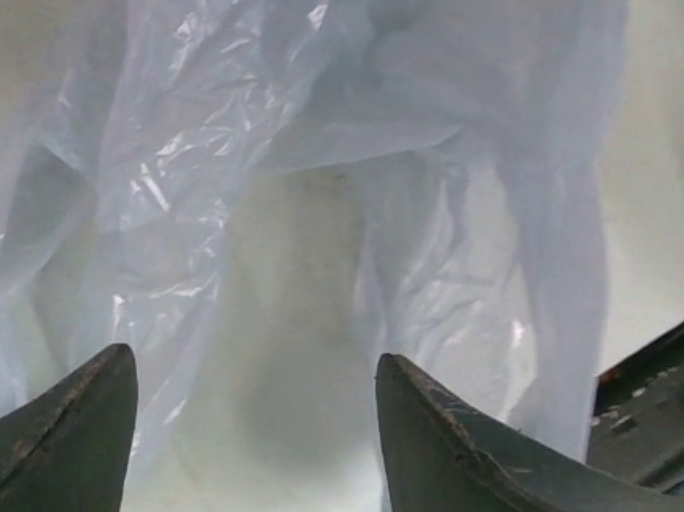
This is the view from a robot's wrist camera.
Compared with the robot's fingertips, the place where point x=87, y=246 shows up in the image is higher.
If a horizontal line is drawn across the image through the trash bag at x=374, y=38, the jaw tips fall below it.
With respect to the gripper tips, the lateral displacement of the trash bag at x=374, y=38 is 4.5 centimetres right.
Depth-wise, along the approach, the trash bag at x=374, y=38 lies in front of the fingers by 15.1 centimetres.
